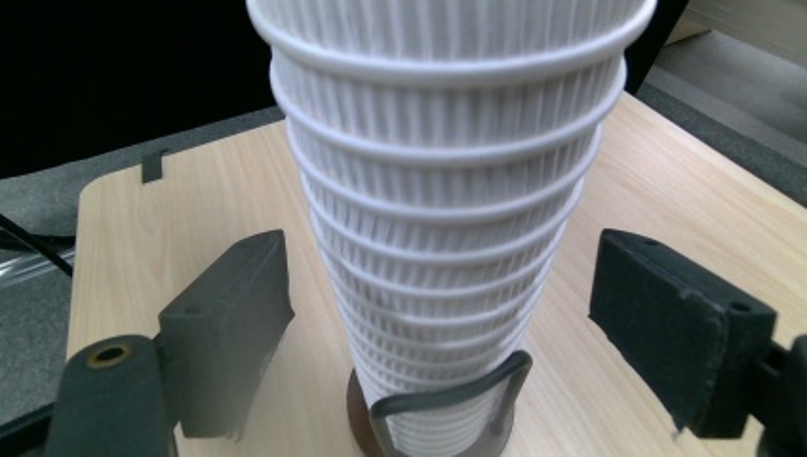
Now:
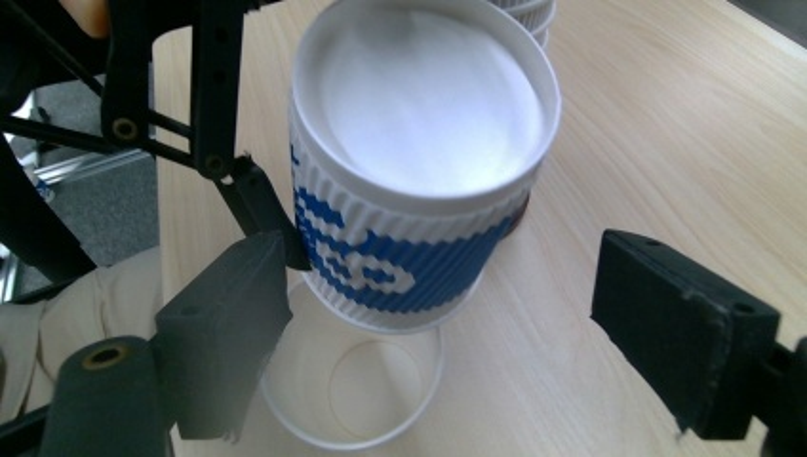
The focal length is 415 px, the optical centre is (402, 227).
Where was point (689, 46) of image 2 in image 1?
[662, 188]
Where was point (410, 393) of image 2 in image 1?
out of view
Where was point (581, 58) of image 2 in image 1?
hidden
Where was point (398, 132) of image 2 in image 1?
out of view
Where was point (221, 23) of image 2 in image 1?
moved
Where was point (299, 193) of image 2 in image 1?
moved
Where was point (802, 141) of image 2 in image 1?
[799, 310]
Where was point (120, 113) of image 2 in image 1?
moved
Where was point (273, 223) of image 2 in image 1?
moved
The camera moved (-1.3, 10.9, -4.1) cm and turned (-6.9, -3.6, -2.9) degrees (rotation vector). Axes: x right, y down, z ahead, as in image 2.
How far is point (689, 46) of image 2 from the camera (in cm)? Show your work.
In image 1: (662, 188)
Lens distortion: small
Corrected for the turn = (662, 188) rotated by (6.9, 3.6, 2.9) degrees = (708, 149)
Disparity in y = 149 - 46 = 103 px
Pixels from centre = 149 - 227 = -78 px
Depth = (focal length * move down - pixels from centre * move ahead) / disparity = (415 * 10.9 - (-78) * (-4.1)) / 103 = (4523.5 - 319.8) / 103 = 4203.7 / 103 = 40.8 cm
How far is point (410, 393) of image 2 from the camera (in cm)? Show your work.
In image 1: out of view, so can't triangulate
Estimated depth ~ 24.7 cm
